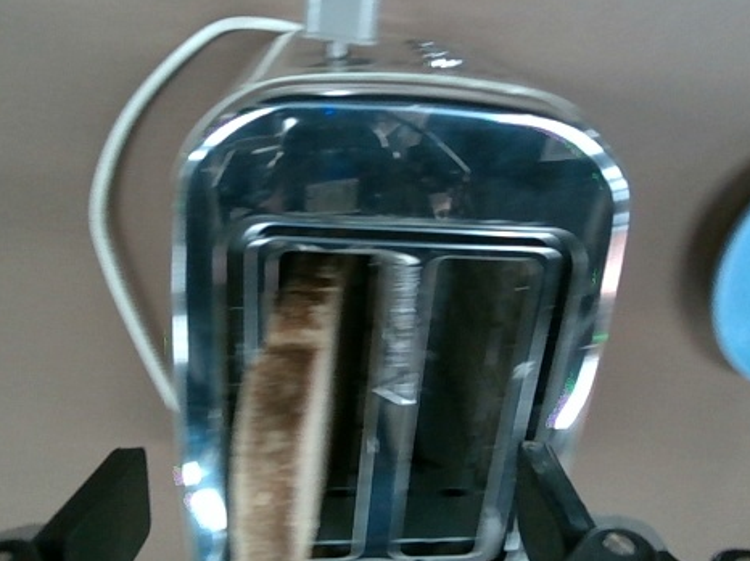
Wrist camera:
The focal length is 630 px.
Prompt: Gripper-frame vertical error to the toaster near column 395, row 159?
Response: up: 79 mm

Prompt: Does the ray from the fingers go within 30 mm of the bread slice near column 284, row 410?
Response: yes

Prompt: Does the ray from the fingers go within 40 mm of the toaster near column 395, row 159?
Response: no

